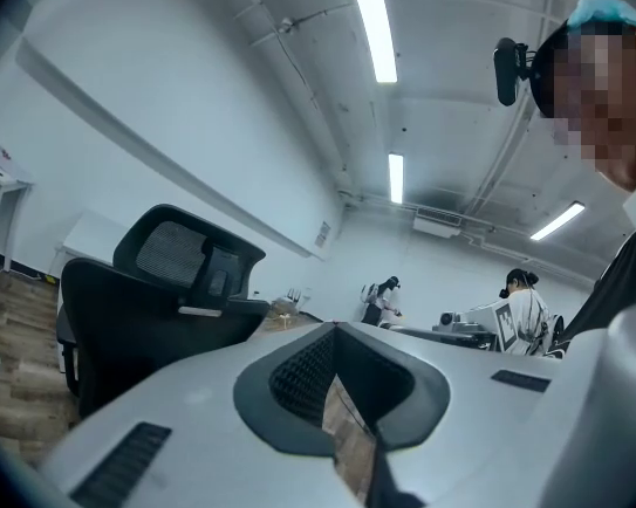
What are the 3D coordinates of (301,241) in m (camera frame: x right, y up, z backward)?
(-0.297, 0.220, -3.180)

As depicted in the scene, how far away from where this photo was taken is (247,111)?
1501 millimetres

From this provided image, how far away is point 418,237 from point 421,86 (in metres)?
2.897

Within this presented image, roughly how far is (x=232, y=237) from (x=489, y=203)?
385.2cm

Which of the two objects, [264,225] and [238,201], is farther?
[264,225]

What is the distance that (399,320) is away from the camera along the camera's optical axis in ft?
10.566

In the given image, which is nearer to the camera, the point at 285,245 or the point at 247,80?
the point at 247,80

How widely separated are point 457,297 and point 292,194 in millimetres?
3609

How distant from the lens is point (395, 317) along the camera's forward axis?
10.684 ft

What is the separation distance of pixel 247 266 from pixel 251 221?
1983 mm

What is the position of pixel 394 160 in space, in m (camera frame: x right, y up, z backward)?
(0.921, 1.126, -1.857)

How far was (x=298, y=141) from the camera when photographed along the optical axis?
225.7cm

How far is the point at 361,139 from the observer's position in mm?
2297

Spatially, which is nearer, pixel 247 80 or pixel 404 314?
pixel 247 80

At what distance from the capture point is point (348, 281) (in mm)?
3861

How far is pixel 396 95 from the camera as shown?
57.34 inches

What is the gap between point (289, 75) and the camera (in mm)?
1470

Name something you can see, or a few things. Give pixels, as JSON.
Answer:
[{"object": "chair", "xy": [152, 302]}]
